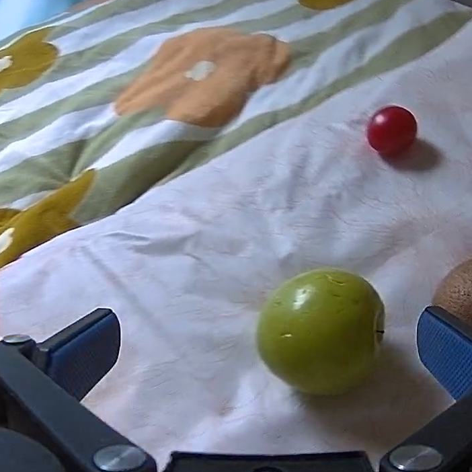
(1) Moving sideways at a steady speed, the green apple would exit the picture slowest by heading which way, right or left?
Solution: Left.
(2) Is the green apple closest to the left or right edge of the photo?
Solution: Right.
